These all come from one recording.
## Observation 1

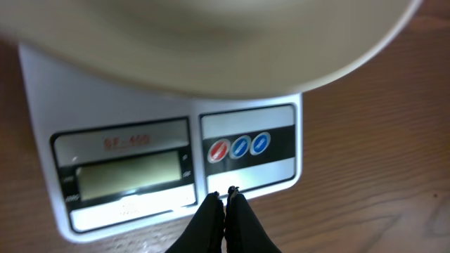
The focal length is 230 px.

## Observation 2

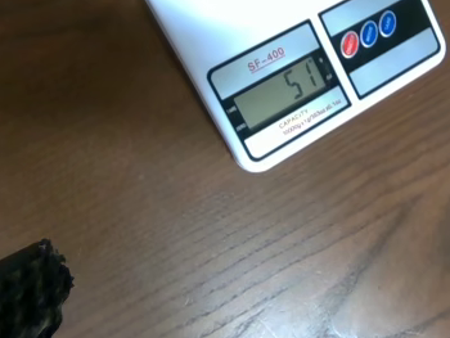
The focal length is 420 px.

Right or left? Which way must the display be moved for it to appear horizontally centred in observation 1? Right
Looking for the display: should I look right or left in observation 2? Right
